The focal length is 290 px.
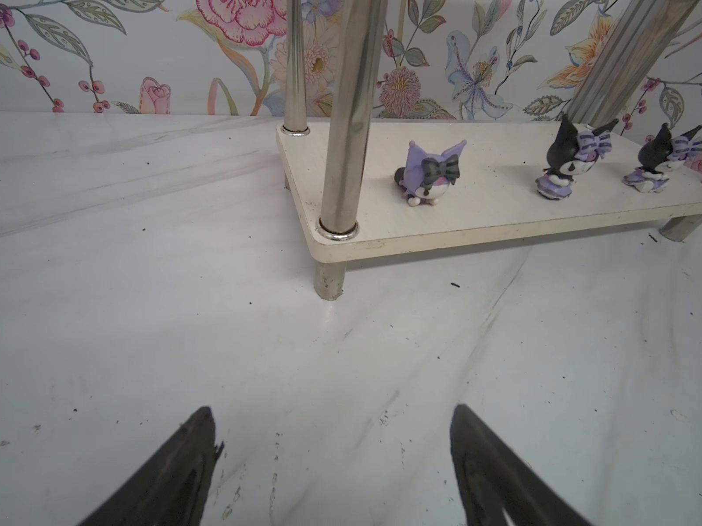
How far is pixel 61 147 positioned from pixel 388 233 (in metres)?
0.425

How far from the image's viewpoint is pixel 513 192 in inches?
11.22

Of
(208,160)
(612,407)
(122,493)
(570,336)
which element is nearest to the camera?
(122,493)

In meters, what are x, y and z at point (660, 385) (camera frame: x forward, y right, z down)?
(0.241, 0.234, 0.087)

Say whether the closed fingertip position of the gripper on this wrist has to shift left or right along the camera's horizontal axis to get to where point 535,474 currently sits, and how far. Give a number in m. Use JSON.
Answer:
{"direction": "right", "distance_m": 0.048}

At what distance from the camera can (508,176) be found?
0.305m

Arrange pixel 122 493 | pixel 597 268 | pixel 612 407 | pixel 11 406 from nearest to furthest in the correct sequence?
pixel 122 493 → pixel 11 406 → pixel 612 407 → pixel 597 268

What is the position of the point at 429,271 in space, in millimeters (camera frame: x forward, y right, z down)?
(290, 75, 7)

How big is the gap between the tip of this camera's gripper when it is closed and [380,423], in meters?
0.105

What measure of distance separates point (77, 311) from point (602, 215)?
0.439 meters

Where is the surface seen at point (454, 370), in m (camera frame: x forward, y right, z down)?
(0.222, 0.075, 0.073)

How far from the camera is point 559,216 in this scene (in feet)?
0.871

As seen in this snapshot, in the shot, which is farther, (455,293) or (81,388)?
(455,293)

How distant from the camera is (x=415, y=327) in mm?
242

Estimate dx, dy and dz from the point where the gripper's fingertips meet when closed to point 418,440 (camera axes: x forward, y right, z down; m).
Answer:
(0.090, 0.047, 0.052)

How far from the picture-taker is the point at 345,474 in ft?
0.545

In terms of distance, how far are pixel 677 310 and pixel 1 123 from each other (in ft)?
2.664

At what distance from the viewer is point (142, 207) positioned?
29.1cm

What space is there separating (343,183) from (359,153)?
0.019m

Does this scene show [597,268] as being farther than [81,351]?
Yes

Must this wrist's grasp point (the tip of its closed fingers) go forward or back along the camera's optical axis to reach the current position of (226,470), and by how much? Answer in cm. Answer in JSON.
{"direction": "forward", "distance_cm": 6.3}

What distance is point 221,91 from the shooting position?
497 mm

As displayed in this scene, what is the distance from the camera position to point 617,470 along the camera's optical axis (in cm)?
19.4

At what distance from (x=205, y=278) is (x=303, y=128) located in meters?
0.176

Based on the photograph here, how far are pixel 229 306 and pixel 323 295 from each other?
7.4cm

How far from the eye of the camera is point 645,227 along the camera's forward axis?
40.9cm

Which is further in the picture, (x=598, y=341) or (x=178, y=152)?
(x=178, y=152)
